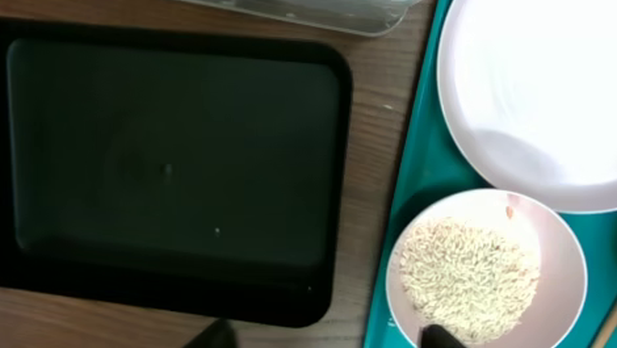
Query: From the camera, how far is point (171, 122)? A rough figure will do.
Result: roughly 32 cm
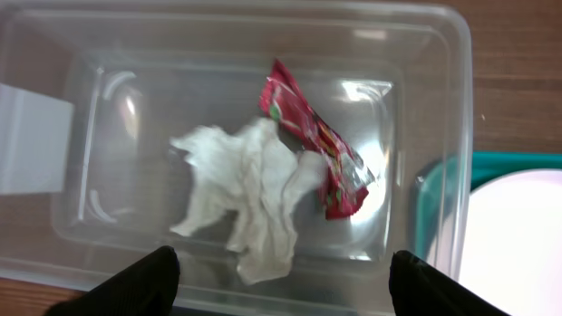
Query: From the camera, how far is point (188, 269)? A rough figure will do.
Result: roughly 28 cm
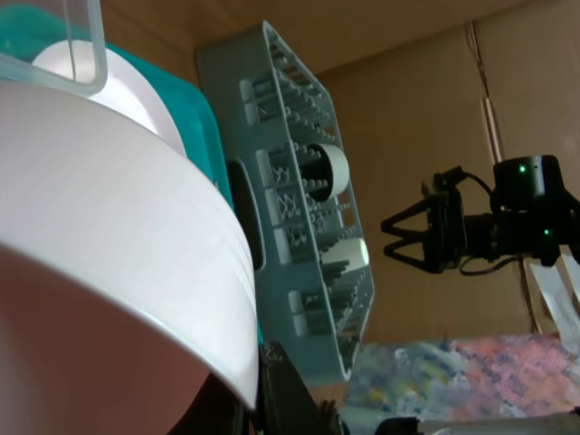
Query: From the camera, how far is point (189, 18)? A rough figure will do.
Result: roughly 53 cm
